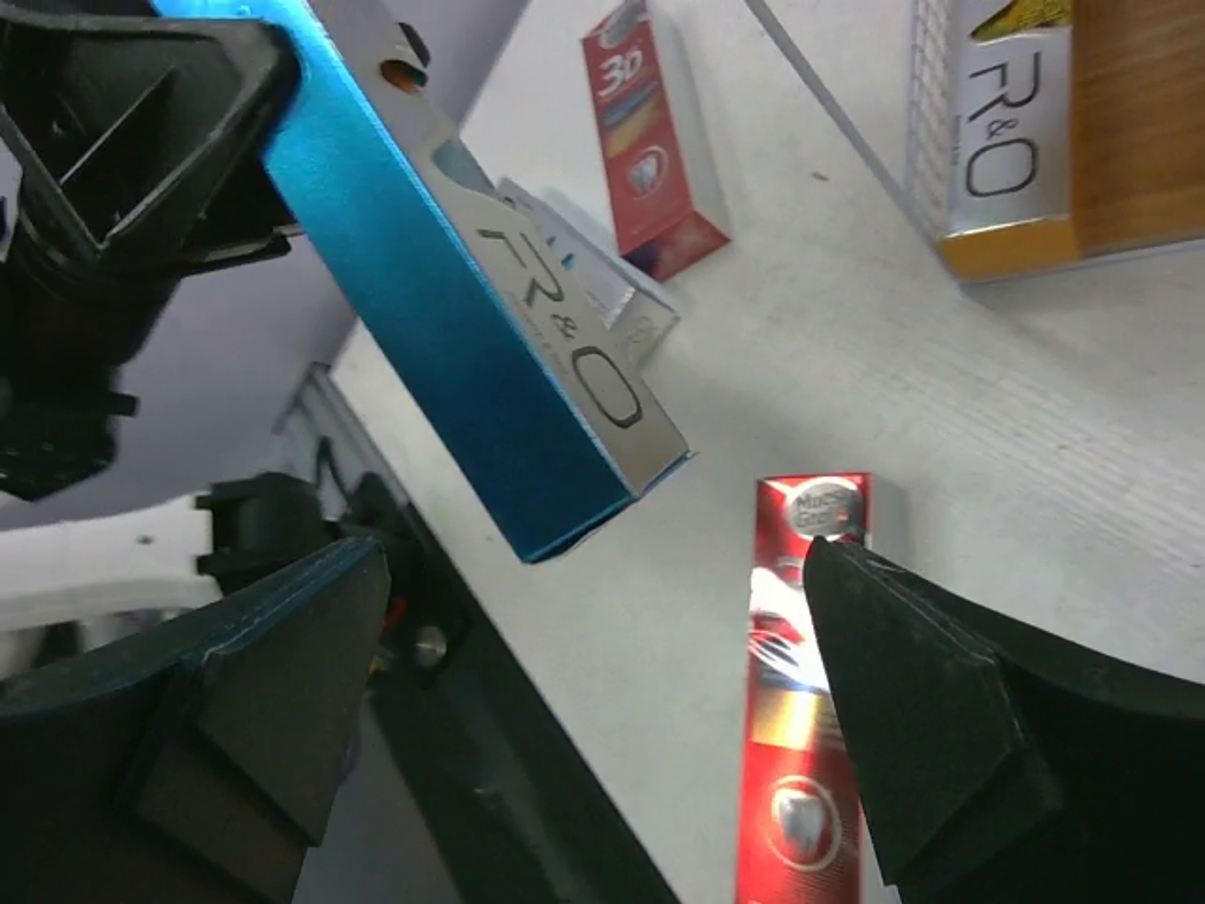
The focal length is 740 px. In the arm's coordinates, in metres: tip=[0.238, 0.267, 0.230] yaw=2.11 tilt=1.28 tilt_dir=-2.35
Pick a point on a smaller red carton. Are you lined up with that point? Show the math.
Smaller red carton: at (667, 202)
Going straight down, the gripper lands at: (940, 621)
Offset right in the picture ≈ -0.106 m
Offset up in the picture ≈ 0.241 m
Picture right, in the arm's axes = (cos(yaw), sin(yaw)) = (cos(2.11), sin(2.11)) = (-0.513, 0.858)
Picture up, in the arm's axes = (-sin(yaw), cos(yaw)) = (-0.858, -0.513)
Move = offset right × picture right + offset up × picture up = -0.106 × (-0.513, 0.858) + 0.241 × (-0.858, -0.513) = (-0.152, -0.215) m
New position = tip + move = (0.238, 0.267) + (-0.152, -0.215) = (0.086, 0.052) m
Length of the move = √((-0.152)² + (-0.215)²) = 0.263 m
Lined up (within 0.02 m)? 0.263 ≥ 0.02, so no
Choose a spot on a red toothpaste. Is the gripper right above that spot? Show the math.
Red toothpaste: at (801, 810)
Going straight down, the gripper lands at: (940, 621)
Offset right in the picture ≈ -0.053 m
Offset up in the picture ≈ -0.074 m
Picture right, in the arm's axes = (cos(yaw), sin(yaw)) = (cos(2.11), sin(2.11)) = (-0.513, 0.858)
Picture up, in the arm's axes = (-sin(yaw), cos(yaw)) = (-0.858, -0.513)
Move = offset right × picture right + offset up × picture up = -0.053 × (-0.513, 0.858) + (-0.074) × (-0.858, -0.513) = (0.091, -0.008) m
New position = tip + move = (0.238, 0.267) + (0.091, -0.008) = (0.329, 0.259) m
Length of the move = √(0.091² + (-0.008)²) = 0.091 m
Lined up (within 0.02 m)? 0.091 ≥ 0.02, so no
